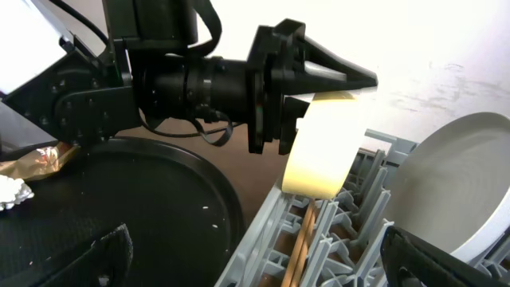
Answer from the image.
Would the hand remain short of the pale grey round plate @ <449, 204> following a 20 cm forward move along its axis? Answer in JSON. Answer: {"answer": false}
Give the horizontal offset in the image from the fingertips to the pale grey round plate @ <449, 204>. I need it in cm. Answer in JSON. Use signs: + is right. Answer: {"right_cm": 19.6}
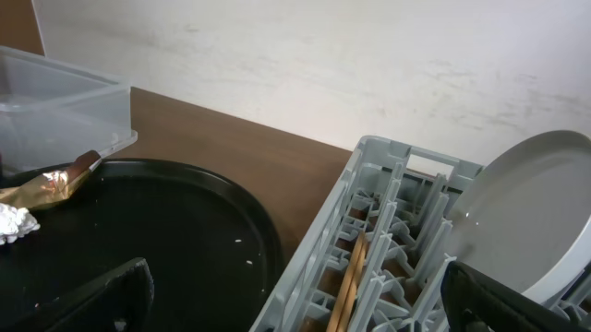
Would the hand remain short of the pale grey round plate @ <520, 213> following a 37 cm forward move along its axis? Answer in JSON. Answer: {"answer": false}
Give the horizontal offset in the image from the fingertips to the pale grey round plate @ <520, 213>. I need it in cm. Answer in JSON. Use signs: + is right. Answer: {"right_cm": 20.7}
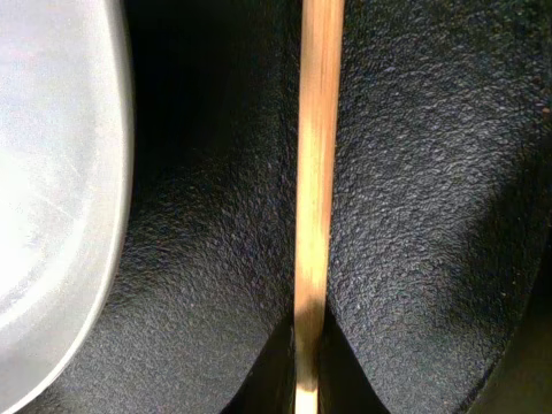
Give the horizontal offset in the image from the fingertips to the pale grey round plate @ <33, 143>. I need it in cm. Answer in JSON. Count right as positive. Answer: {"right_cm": -5.6}
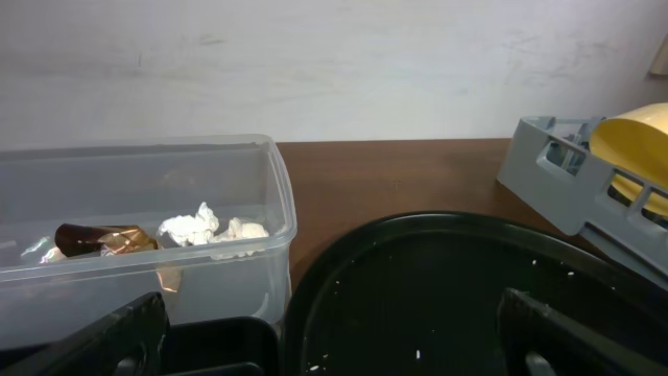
Give the horizontal offset in the image from the fingertips to the yellow bowl @ <629, 136>. I need it in cm. Answer in JSON. Positive means right. Answer: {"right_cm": 29.1}
